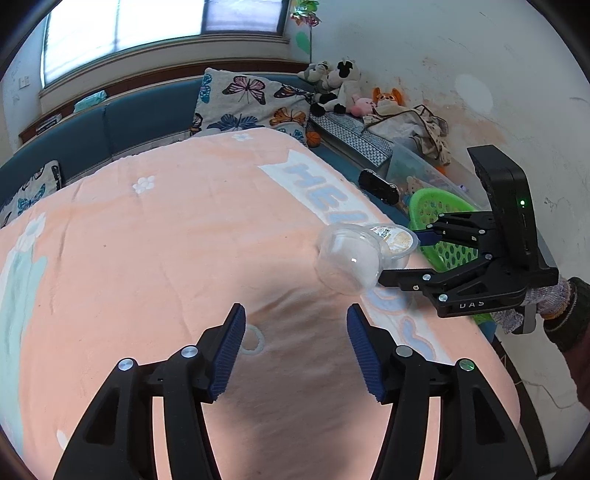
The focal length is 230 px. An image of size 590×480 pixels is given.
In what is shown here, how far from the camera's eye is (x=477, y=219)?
17.4cm

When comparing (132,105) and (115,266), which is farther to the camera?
(132,105)

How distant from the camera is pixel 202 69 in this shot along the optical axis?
0.913 metres

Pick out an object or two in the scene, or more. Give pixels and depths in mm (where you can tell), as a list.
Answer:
- basket (431, 207): 374 mm
- tipped cup (349, 262): 188 mm
- blanket (148, 240): 213 mm
- gripped cup (395, 238): 215 mm
- small white ring (253, 340)

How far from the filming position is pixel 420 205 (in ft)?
1.090

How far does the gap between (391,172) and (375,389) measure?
887 mm

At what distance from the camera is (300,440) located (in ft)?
0.396

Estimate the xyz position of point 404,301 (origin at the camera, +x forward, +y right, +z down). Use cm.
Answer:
(21.3, 11.4, 5.2)

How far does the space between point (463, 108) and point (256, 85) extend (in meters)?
0.942

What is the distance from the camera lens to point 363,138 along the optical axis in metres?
0.918

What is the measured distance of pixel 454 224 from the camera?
196mm

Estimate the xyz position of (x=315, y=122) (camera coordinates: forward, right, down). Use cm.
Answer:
(110.2, 11.6, -70.8)

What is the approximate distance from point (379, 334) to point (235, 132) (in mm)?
461

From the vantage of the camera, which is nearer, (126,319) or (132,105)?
(126,319)

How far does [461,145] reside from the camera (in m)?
0.699

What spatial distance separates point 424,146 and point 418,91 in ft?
0.973

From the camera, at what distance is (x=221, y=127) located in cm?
87.4

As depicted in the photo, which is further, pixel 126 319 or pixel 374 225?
pixel 374 225
